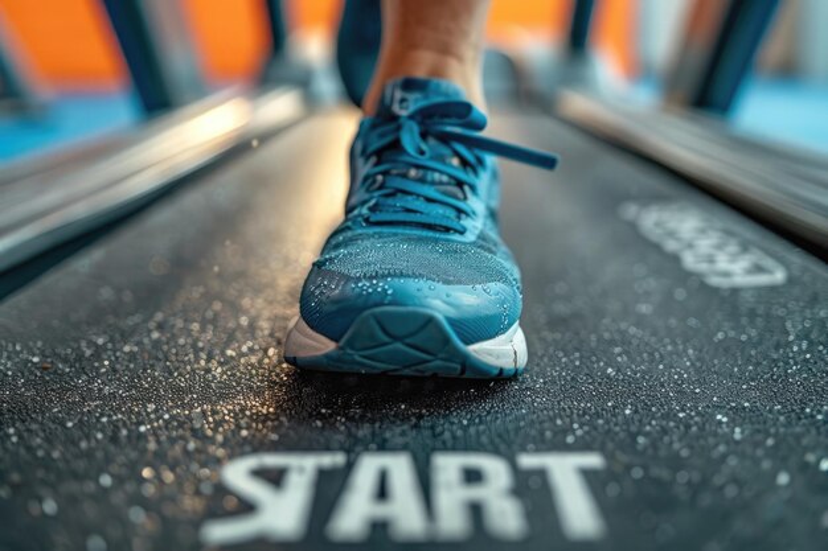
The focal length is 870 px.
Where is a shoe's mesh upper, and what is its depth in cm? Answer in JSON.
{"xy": [422, 258], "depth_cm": 39.7}
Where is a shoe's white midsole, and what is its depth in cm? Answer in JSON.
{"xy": [480, 350], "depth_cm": 38.6}
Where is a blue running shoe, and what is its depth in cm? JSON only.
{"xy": [417, 250], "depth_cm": 40.5}
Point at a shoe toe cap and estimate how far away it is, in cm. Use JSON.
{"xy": [422, 293], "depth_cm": 37.3}
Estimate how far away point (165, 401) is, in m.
0.38
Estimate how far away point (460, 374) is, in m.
0.39
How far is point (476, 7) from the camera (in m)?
0.51
